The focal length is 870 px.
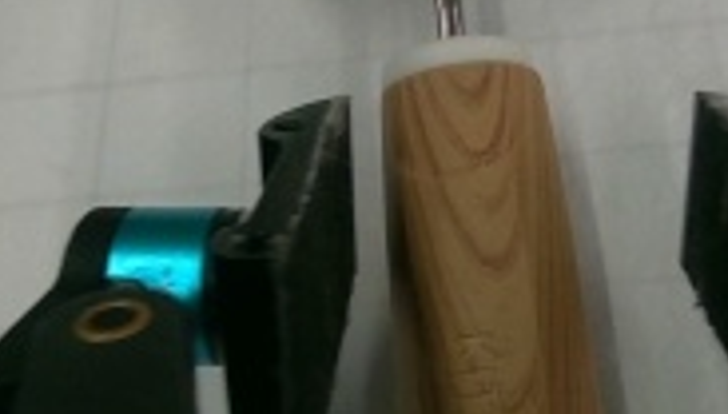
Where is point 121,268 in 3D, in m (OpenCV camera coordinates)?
(-0.020, 0.005, 0.076)

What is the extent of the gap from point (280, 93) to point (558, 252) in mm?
58

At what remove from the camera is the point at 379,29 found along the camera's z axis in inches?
5.43

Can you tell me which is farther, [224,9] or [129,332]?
[224,9]

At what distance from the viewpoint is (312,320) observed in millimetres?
81

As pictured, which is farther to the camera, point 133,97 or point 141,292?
point 133,97

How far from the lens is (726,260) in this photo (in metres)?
0.083

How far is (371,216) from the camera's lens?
119 millimetres

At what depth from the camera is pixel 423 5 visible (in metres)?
0.138

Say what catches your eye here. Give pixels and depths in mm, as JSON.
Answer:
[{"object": "wooden handle", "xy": [495, 356], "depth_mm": 93}]

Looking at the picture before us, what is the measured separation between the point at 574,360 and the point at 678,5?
6.5cm

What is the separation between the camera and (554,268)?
0.317 feet

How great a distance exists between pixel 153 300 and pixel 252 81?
2.92 inches

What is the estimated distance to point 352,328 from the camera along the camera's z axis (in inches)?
4.81

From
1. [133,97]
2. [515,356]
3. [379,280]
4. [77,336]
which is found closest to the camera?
[77,336]

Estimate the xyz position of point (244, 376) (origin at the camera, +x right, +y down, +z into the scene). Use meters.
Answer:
(-0.010, 0.014, 0.073)

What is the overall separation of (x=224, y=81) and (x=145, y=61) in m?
0.015

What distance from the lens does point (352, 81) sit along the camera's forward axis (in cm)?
13.6
